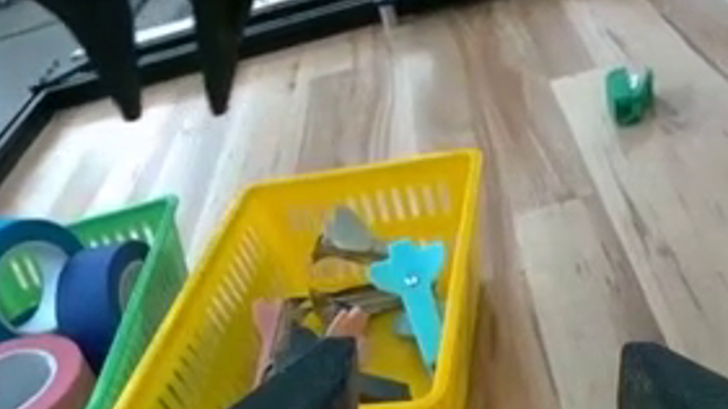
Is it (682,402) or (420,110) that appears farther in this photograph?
(420,110)

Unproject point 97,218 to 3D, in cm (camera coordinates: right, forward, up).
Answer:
(-12.9, 41.7, -0.7)

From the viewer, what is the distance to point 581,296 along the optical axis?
34.8 centimetres

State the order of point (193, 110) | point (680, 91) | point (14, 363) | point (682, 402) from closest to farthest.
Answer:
point (682, 402) < point (14, 363) < point (680, 91) < point (193, 110)

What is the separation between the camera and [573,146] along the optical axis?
1.500ft

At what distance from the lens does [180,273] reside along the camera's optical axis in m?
0.402

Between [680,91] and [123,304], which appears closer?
[123,304]

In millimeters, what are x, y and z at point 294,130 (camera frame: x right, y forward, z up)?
(-48, 589, 50)

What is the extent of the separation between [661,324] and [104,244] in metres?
0.239

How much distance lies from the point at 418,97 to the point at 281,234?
0.212 metres

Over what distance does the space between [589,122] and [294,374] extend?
411 millimetres

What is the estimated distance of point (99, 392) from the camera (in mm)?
298

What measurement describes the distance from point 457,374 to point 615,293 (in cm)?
10.1

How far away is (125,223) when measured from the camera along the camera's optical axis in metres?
0.416

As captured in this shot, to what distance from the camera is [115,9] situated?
426 mm

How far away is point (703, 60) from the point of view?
50.0 cm

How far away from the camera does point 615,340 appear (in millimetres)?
320

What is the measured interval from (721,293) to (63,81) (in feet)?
2.110

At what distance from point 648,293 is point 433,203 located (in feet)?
0.333

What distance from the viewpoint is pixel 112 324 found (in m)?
0.352

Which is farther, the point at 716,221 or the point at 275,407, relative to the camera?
the point at 716,221

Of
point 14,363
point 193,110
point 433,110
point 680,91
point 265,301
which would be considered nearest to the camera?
point 14,363

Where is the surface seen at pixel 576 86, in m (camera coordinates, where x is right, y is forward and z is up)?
(0.132, 0.519, 0.073)
